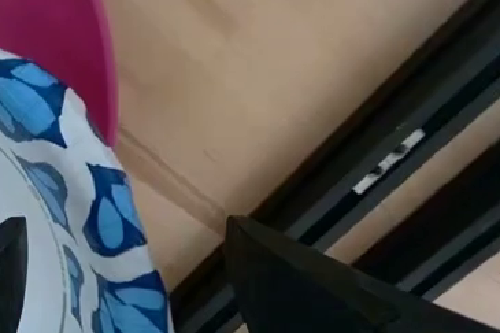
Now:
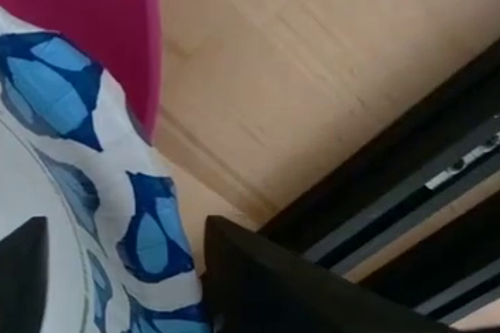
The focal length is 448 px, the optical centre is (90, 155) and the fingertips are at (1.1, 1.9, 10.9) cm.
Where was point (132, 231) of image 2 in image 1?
[94, 214]
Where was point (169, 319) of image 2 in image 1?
[127, 288]
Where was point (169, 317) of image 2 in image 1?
[127, 286]
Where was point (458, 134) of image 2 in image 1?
[371, 145]
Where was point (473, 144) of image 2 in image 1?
[385, 152]
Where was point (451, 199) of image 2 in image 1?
[379, 200]
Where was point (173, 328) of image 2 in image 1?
[131, 296]
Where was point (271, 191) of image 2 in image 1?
[230, 207]
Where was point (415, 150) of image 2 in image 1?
[342, 160]
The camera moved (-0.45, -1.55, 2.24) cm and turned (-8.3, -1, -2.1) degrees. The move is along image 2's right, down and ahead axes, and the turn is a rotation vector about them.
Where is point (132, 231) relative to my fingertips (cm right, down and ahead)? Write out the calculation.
In image 1: (94, 214)
Lens distortion: small
With the camera's turn undone = (94, 214) rotated by (8.3, 1, 2.1) degrees = (101, 149)
Shift in y = 149 − 231 = -82 px
Pixels from centre = 149 − 155 = -6 px
Depth = (focal length × move down − pixels from centre × move ahead) ÷ shift = (448 × (-1.55) − (-6) × 2.24) ÷ (-82) = (-694.4 − (-13.44)) ÷ (-82) = -680.96 ÷ (-82) = 8.3 cm
Right of the camera = (x − centre x) × depth ÷ focal length = (132 − 90) × 8.3 ÷ 448 = 0.8 cm
Down from the camera = (y − centre y) × depth ÷ focal length = (231 − 155) × 8.3 ÷ 448 = 1.4 cm
From the fingertips = (right, down, depth) − fingertips = (0.8, 1.4, 8.3) − (1.1, 1.9, 10.9) = (-0.3, -0.5, -2.6) cm
Would closing now pinch that exact spot? maybe
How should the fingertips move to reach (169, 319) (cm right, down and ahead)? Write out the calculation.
In image 1: (127, 288)
Lens distortion: small
With the camera's turn undone = (127, 288) rotated by (8.3, 1, 2.1) degrees = (130, 221)
Shift in y = 221 − 319 = -98 px
Pixels from centre = 221 − 155 = 66 px
Depth = (focal length × move down − pixels from centre × move ahead) ÷ shift = (448 × (-1.55) − 66 × 2.24) ÷ (-98) = (-694.4 − 147.84) ÷ (-98) = -842.24 ÷ (-98) = 8.6 cm
Right of the camera = (x − centre x) × depth ÷ focal length = (169 − 90) × 8.6 ÷ 448 = 1.5 cm
Down from the camera = (y − centre y) × depth ÷ focal length = (319 − 155) × 8.6 ÷ 448 = 3.1 cm
From the fingertips = (right, down, depth) − fingertips = (1.5, 3.1, 8.6) − (1.1, 1.9, 10.9) = (0.4, 1.2, -2.3) cm
Would closing now pinch that exact spot? maybe
